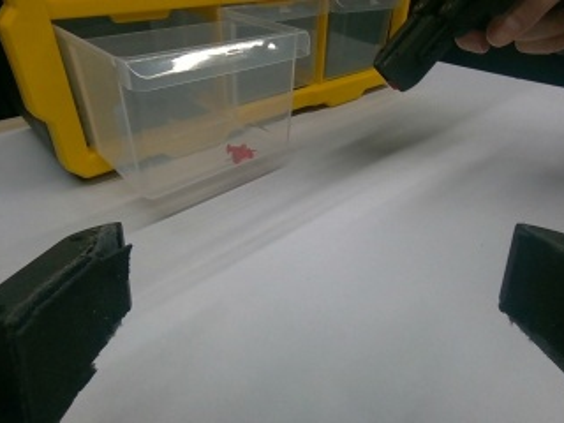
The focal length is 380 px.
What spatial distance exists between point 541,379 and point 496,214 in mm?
127

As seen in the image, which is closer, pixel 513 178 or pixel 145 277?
pixel 145 277

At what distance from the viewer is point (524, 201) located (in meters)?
0.276

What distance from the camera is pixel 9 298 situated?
0.061 metres

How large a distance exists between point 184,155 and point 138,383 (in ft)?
0.418

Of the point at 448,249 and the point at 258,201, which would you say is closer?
the point at 448,249

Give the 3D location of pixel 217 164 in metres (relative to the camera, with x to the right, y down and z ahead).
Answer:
(-0.042, -0.031, 0.252)

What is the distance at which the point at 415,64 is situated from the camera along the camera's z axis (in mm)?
232

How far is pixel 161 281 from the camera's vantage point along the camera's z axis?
0.672 ft

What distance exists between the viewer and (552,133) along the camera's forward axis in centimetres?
37.5

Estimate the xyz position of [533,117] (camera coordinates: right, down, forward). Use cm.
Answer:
(26.9, -10.1, 40.7)

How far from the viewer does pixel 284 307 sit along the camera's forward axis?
0.193m

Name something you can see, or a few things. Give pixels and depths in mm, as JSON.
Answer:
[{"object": "small red pin", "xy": [238, 154], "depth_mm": 259}]

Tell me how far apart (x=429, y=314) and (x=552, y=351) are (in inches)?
4.78

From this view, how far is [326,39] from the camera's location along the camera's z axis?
0.381 metres

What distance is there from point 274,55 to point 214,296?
0.461 ft

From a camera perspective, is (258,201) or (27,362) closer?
(27,362)

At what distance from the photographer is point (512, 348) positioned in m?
0.177
